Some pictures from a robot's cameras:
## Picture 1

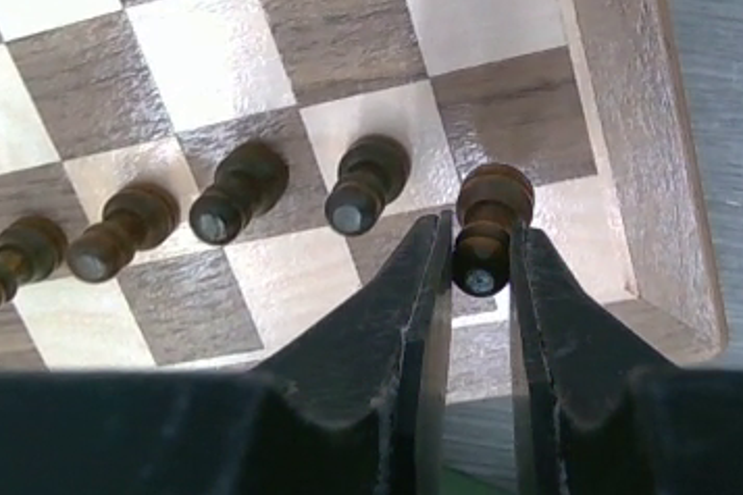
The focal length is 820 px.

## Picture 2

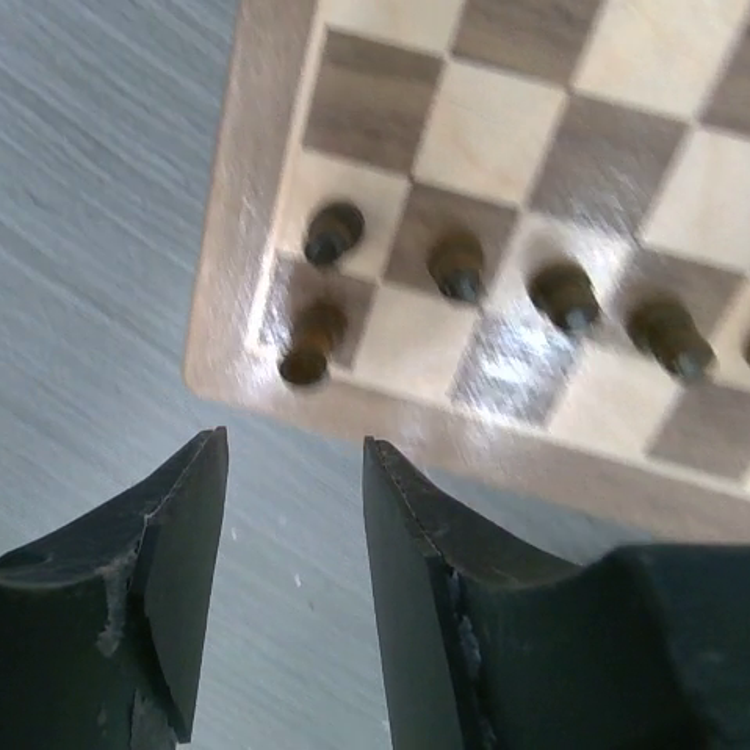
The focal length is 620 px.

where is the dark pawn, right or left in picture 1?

left

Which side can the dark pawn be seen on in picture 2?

right

